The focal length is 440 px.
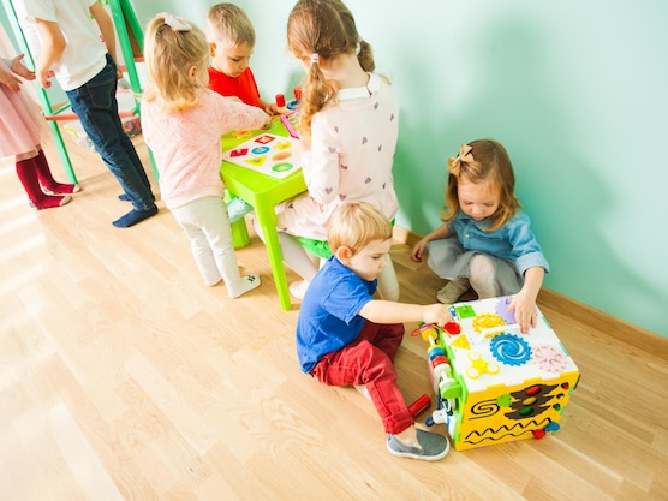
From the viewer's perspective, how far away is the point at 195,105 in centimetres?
129

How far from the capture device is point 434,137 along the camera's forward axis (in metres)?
1.42

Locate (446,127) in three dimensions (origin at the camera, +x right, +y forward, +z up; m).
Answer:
(0.35, 1.36, 0.38)

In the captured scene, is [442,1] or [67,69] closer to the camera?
[442,1]

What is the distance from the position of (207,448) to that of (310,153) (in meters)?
0.83

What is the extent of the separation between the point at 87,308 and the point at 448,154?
4.57ft

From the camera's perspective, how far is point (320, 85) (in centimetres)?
105

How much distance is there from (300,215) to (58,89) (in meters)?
2.64

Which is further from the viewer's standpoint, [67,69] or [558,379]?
[67,69]

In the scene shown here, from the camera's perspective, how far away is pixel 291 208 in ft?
4.46

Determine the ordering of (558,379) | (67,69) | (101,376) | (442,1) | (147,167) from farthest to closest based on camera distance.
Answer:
1. (147,167)
2. (67,69)
3. (101,376)
4. (442,1)
5. (558,379)

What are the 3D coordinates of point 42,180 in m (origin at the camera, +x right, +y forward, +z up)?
(-1.48, 2.29, 0.35)

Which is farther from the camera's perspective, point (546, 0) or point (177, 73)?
point (177, 73)

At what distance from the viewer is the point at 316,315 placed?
114cm

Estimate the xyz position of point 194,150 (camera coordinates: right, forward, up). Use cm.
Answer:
(-42, 133, 30)

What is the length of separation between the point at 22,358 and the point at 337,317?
1.10m

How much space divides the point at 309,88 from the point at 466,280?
2.67 ft

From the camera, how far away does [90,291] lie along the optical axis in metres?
1.71

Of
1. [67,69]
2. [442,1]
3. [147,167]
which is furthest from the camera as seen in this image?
[147,167]

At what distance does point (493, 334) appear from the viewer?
1016 mm

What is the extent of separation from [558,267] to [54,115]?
88.4 inches

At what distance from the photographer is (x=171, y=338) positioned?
1.48m

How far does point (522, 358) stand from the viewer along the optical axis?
0.97 m
